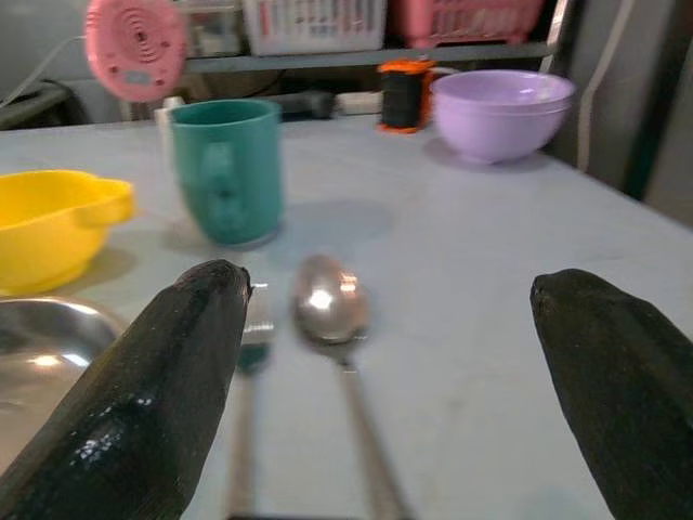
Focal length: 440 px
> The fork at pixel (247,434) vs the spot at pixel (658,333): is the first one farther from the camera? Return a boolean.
true
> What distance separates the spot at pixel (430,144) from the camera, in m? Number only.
0.545
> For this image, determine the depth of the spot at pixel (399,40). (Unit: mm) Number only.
737
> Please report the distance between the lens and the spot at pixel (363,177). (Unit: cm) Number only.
45.5
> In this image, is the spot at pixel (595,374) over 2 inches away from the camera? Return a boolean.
true
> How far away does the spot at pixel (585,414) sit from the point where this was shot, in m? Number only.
0.079
